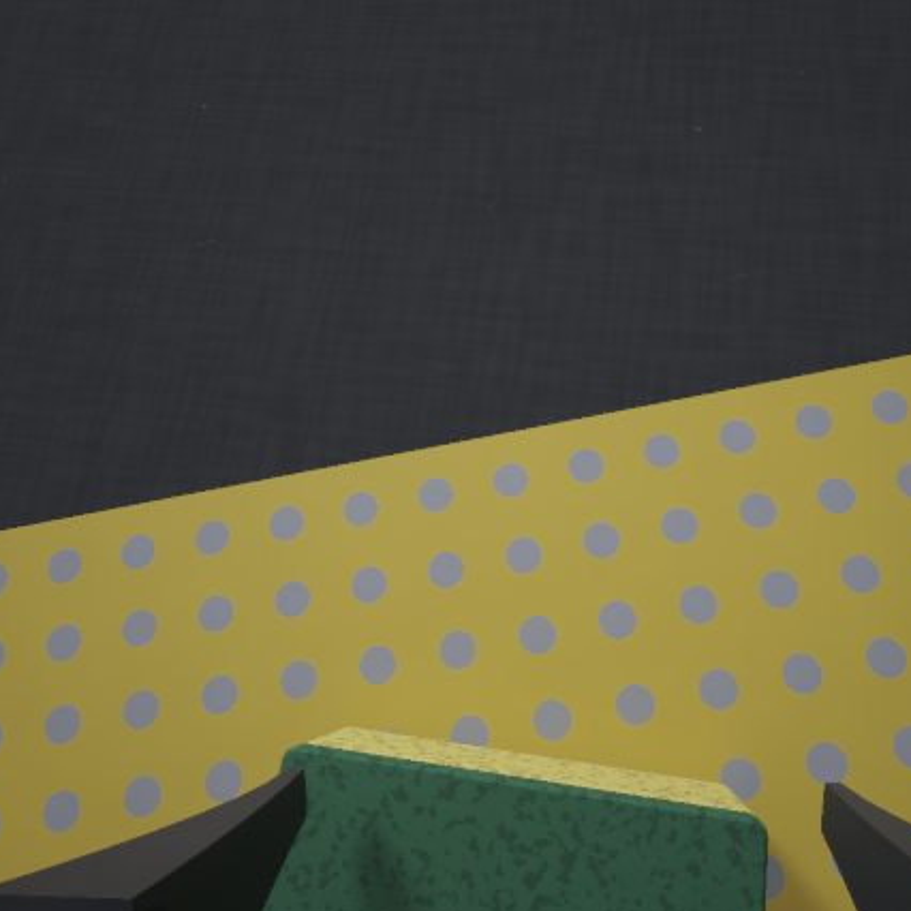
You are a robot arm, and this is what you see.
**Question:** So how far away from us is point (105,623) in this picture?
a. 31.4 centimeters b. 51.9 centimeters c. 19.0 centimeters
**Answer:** c

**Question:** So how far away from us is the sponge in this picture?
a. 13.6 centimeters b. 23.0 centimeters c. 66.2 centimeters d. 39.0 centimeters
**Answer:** a

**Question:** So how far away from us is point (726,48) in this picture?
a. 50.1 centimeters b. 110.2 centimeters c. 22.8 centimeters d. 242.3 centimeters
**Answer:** c

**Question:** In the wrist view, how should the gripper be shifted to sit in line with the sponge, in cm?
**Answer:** 1.1 centimeters to the left, 1.7 centimeters down.

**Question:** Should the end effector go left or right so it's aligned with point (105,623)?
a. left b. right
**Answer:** a

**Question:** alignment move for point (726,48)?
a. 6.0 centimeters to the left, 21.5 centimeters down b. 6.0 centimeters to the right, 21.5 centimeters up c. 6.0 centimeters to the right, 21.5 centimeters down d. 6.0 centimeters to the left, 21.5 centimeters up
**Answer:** b

